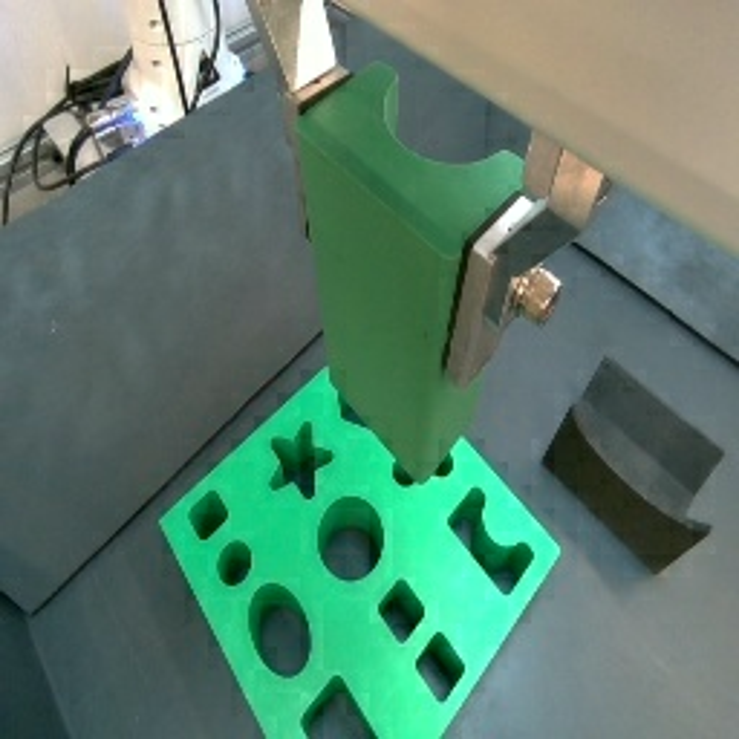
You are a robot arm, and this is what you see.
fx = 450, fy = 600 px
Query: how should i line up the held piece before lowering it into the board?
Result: match its curved notch to the matching hole
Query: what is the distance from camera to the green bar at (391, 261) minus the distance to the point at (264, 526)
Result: -23.9 cm
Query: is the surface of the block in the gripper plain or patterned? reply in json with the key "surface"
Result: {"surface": "plain"}
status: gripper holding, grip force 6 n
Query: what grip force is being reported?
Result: 6 n
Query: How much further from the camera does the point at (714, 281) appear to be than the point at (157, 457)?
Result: 9.0 cm
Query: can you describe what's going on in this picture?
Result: a gripper is holding a green block with a curved notch above a bright green board full of shaped holes. a dark block with a curved surface sits off to the right on a grey surface. there's some white equipment with black cables in the background at the top left.
